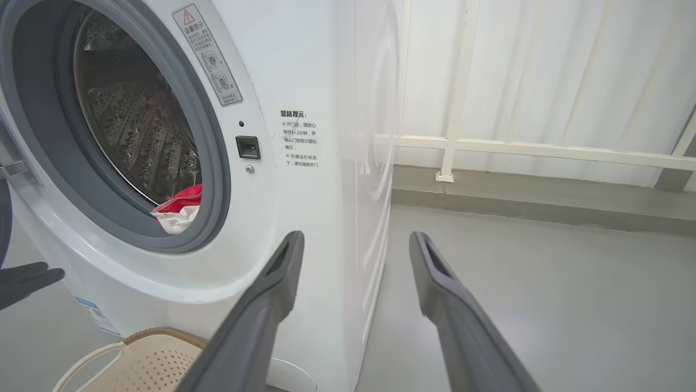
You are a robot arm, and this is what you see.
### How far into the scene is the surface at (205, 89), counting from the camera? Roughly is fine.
24 centimetres

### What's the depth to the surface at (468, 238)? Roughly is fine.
86 centimetres

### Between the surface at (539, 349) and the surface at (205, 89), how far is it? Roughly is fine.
73 centimetres

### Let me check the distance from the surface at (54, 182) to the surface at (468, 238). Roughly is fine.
97 centimetres

